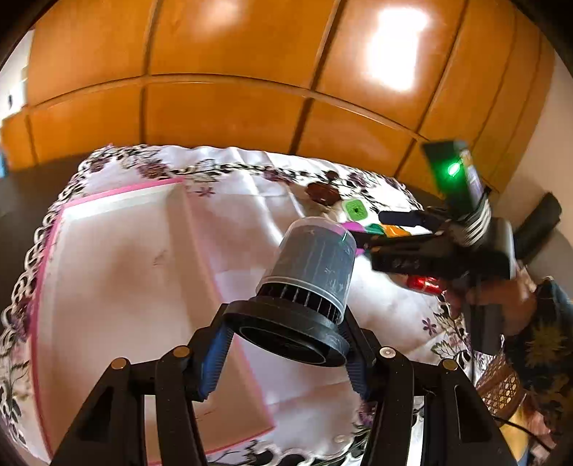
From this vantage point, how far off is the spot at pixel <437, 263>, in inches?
Roughly 5.3 in from the viewpoint.
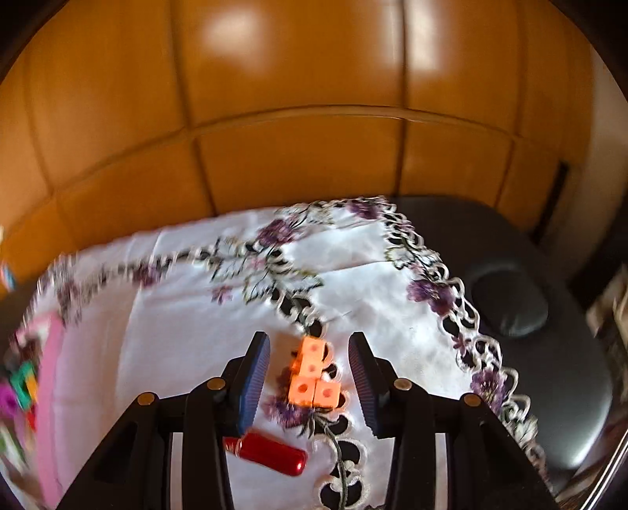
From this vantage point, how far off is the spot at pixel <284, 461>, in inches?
Roughly 5.3 in from the viewpoint.
